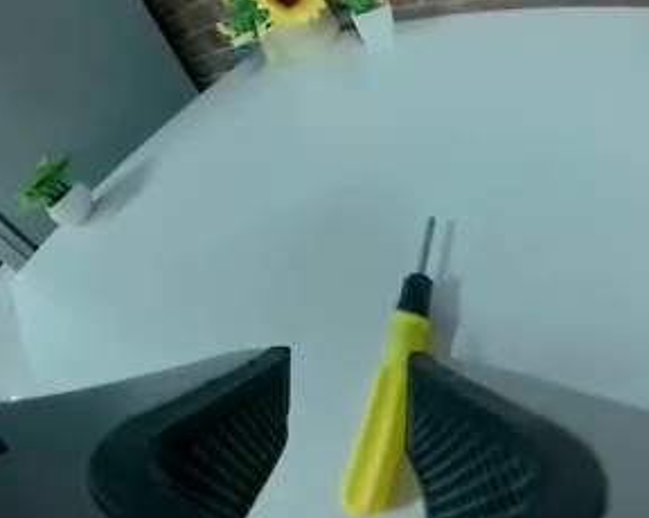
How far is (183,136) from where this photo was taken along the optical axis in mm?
426

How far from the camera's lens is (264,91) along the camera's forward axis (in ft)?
1.358

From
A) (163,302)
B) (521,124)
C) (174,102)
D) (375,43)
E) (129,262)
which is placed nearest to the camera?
(521,124)

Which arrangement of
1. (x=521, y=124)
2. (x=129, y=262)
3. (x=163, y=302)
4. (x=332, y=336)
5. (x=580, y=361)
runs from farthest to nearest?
(x=129, y=262) > (x=163, y=302) > (x=521, y=124) > (x=332, y=336) > (x=580, y=361)

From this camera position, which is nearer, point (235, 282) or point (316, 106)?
point (235, 282)

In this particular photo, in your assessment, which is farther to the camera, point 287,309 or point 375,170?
point 375,170

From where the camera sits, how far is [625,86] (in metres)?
0.186

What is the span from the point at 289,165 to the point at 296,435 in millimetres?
208

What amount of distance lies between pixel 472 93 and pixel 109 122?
0.653 meters

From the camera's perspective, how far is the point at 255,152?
320mm

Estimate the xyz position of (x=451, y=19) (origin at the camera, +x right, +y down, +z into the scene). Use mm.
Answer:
(167, -310, 356)

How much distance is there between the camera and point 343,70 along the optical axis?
0.365 meters

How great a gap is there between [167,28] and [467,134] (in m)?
0.798

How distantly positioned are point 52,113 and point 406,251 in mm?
660

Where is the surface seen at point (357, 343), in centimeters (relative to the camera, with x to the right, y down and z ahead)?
(1.6, 4.2, 17.1)

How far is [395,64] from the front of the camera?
12.96 inches

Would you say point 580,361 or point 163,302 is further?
point 163,302

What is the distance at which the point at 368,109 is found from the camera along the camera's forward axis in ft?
0.959

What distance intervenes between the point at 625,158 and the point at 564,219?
0.067 metres

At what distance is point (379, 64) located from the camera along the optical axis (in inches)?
13.48

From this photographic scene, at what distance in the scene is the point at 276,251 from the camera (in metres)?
0.230

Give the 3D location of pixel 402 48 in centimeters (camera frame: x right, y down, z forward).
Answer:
(9.2, -25.0, 34.9)

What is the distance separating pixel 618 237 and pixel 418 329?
117 mm
